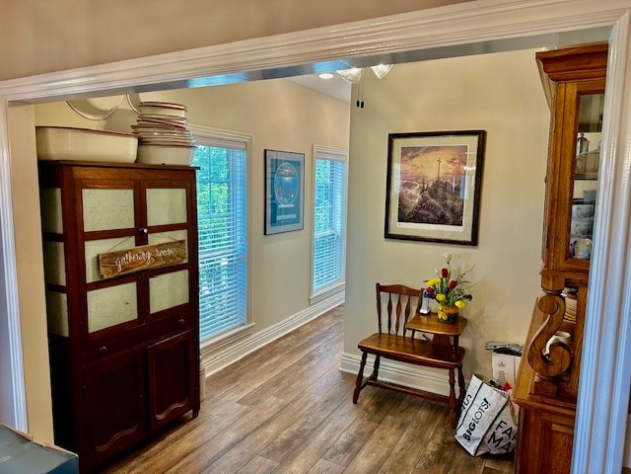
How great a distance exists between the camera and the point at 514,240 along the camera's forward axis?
3170 mm

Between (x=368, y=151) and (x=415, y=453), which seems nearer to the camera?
(x=415, y=453)

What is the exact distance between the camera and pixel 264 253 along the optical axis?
178 inches

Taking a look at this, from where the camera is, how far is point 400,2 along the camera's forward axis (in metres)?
1.14

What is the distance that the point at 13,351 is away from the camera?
2121 millimetres

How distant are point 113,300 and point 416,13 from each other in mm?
2129

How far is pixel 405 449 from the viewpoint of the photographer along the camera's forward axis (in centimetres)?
283

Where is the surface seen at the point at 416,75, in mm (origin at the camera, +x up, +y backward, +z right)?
(1229, -3400, 771)

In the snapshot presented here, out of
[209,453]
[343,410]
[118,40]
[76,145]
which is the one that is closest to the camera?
[118,40]

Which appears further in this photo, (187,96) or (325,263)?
(325,263)

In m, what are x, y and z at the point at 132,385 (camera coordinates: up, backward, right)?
(-0.87, -2.62, -1.08)

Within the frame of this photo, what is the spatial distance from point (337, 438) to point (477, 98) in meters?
2.55

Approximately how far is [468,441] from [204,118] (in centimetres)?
303

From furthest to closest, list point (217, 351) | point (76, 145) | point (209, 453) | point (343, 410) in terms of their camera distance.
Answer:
1. point (217, 351)
2. point (343, 410)
3. point (209, 453)
4. point (76, 145)

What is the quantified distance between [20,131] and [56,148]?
0.22 metres

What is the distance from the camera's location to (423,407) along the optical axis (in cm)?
339

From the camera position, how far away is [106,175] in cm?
235

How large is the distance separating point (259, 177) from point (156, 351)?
6.83 ft

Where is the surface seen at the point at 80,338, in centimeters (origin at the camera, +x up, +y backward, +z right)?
(-52, -230, -121)

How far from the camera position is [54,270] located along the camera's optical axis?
7.55ft

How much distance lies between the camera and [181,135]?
2.80 metres

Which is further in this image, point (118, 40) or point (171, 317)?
point (171, 317)

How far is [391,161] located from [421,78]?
2.14ft
